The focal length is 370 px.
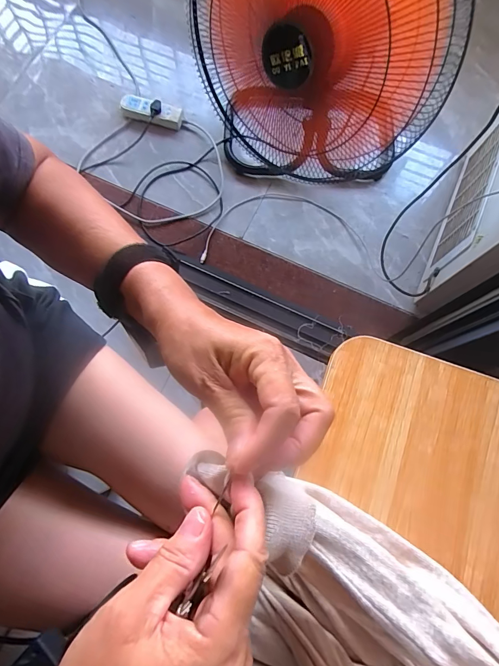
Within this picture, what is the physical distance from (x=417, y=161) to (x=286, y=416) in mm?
1053

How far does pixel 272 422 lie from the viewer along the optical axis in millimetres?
195

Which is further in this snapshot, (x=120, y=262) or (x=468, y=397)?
(x=468, y=397)

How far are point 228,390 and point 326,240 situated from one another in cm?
81.2

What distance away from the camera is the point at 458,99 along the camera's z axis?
1.118 metres

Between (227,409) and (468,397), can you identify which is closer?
(227,409)

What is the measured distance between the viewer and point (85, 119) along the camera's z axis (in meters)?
1.003

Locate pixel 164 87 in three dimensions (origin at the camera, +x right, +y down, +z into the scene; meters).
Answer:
(-0.258, -0.743, 1.132)

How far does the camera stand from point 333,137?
0.848 m

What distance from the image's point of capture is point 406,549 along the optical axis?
264 mm

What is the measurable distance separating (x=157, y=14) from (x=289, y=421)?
132.8 centimetres

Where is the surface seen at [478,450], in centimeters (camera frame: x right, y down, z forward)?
(20.4, 10.4, 33.3)

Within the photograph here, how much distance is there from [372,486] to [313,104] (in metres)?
0.802

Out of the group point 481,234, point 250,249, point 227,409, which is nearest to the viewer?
point 227,409

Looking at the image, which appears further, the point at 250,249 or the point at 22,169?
the point at 250,249

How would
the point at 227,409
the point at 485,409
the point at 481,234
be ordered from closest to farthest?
the point at 227,409 → the point at 485,409 → the point at 481,234

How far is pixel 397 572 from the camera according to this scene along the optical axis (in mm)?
235

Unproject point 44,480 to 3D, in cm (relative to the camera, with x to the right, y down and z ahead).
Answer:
(-22.7, 16.3, 41.2)

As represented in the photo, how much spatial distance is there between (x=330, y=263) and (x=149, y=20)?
0.893 m

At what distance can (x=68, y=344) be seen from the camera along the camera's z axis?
43.2cm

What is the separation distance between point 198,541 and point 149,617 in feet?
0.125

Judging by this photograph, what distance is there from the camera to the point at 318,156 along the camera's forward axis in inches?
35.63

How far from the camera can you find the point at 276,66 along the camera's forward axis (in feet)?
2.028
